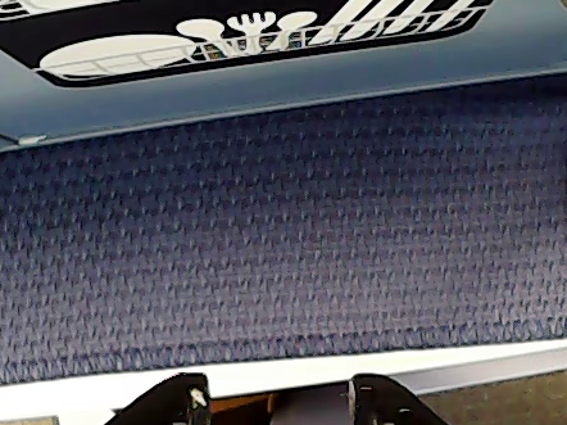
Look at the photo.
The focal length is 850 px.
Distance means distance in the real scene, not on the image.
Straight-line distance, the point at (x=12, y=235) to the point at (x=252, y=233): 2.9 in.
The distance separating the point at (x=141, y=218) and the point at (x=248, y=173) is roughly 1.4 in.
From the viewpoint of this photo, the point at (x=141, y=218) is 9.9 in away.
